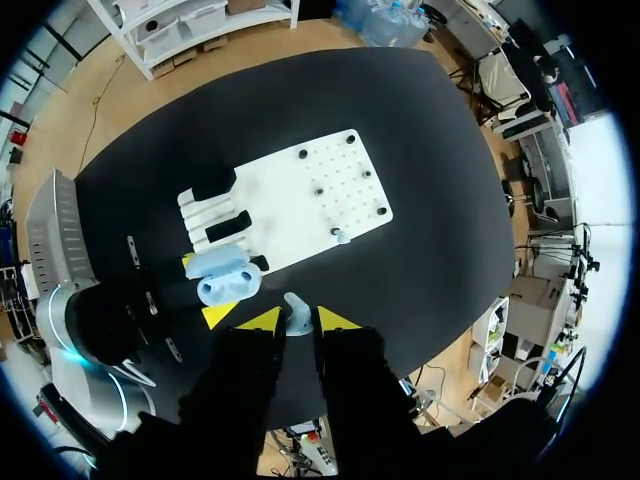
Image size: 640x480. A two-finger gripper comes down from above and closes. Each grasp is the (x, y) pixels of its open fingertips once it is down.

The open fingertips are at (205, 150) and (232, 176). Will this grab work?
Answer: No

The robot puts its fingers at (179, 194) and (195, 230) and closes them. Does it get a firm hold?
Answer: No

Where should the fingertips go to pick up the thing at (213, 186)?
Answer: [[213, 174], [223, 203]]

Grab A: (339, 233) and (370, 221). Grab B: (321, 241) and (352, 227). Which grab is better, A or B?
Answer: B

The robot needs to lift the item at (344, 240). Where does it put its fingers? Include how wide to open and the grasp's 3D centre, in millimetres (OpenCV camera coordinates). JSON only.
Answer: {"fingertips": [[325, 238], [349, 231]], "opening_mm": 36, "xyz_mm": [43, 2, 294]}

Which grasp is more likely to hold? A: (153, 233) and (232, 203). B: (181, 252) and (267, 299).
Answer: B

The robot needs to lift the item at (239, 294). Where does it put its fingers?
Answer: [[214, 235], [239, 305]]

